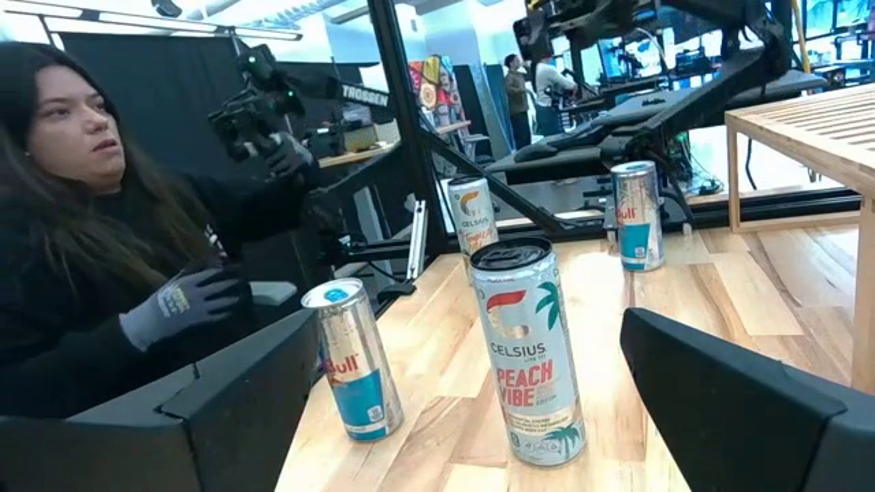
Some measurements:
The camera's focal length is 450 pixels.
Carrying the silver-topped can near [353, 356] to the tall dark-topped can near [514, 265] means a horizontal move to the right in the frame.
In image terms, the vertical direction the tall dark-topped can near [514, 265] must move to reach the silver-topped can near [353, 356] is down.
